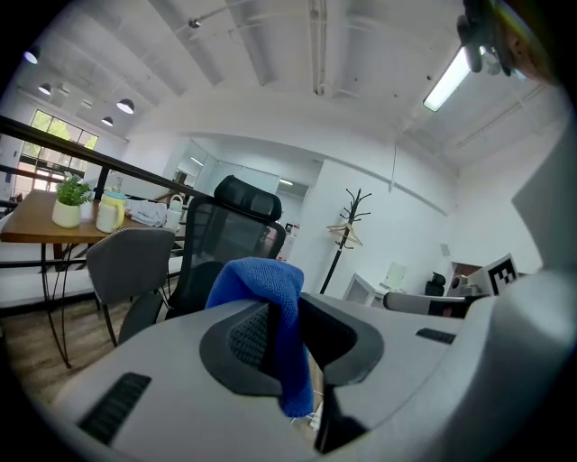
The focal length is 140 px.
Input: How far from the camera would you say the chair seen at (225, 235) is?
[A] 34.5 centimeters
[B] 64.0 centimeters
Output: B
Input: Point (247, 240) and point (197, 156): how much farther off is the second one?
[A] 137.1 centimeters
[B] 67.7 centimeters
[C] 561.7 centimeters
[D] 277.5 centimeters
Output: D
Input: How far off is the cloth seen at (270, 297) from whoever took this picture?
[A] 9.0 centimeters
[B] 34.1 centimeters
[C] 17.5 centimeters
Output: A
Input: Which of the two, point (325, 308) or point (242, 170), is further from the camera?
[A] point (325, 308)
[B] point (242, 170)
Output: B
